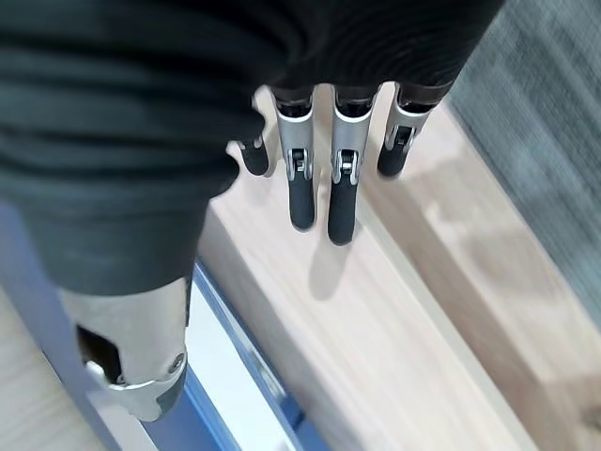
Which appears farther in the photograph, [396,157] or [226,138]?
[396,157]

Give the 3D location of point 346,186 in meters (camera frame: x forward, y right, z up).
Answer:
(0.125, 0.025, 0.022)

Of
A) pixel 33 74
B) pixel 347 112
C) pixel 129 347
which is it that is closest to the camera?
pixel 33 74

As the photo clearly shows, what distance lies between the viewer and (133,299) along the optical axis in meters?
0.057

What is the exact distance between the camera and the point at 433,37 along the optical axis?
66 millimetres

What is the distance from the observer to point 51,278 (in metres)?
0.057

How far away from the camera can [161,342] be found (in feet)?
0.219

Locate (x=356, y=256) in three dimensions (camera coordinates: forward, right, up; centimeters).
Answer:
(16.7, 3.9, -1.1)

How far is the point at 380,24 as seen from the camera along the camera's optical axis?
6.1cm

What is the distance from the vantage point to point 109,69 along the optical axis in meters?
0.039

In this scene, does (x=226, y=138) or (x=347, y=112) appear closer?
(x=226, y=138)

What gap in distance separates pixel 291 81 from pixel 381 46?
2.3 centimetres

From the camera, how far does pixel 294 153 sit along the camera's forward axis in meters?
0.122

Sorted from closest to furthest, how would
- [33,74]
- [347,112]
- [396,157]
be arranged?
[33,74], [347,112], [396,157]

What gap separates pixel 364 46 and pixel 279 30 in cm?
2.5

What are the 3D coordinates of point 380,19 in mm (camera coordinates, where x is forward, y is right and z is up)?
(60, 19, 44)

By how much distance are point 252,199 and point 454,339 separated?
14.3cm

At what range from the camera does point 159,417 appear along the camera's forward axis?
84 millimetres

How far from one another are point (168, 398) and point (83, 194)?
2.46 inches

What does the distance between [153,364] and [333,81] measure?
84mm

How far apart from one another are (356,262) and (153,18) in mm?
147

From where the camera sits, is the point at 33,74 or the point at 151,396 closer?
the point at 33,74

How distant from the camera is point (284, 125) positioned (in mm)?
112
